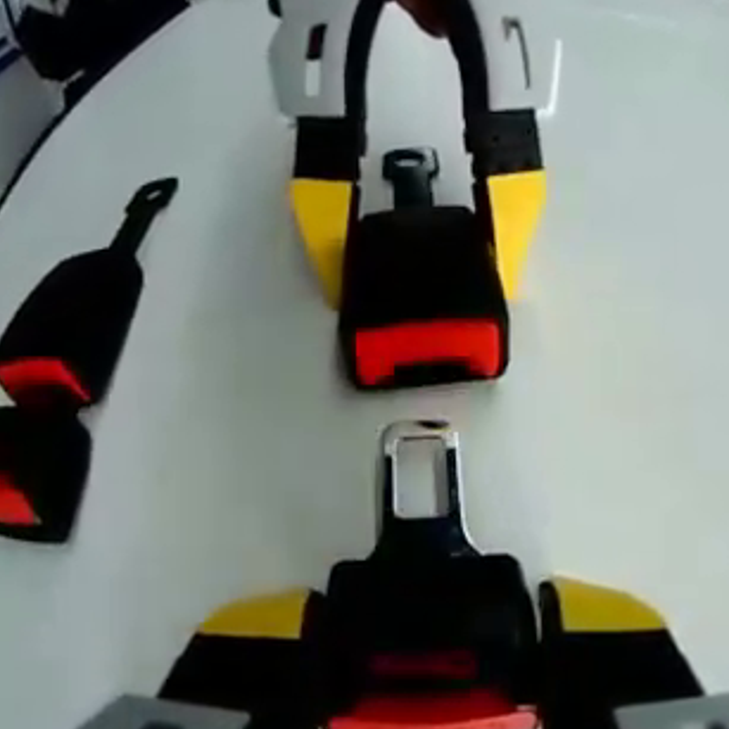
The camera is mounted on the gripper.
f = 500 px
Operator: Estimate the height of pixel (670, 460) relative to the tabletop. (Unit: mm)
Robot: around 0 millimeters
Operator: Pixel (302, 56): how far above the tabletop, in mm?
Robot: around 87 millimeters
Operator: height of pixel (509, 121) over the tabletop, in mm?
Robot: around 62 millimeters
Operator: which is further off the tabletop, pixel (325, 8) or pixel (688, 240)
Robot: pixel (325, 8)
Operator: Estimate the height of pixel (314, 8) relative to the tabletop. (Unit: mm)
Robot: around 102 millimeters
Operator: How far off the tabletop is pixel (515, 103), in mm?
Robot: around 68 millimeters
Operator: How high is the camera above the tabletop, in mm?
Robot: around 137 millimeters
